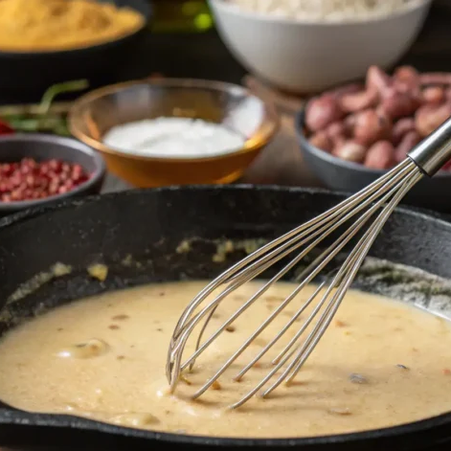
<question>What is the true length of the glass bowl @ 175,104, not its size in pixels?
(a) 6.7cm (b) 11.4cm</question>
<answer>(b) 11.4cm</answer>
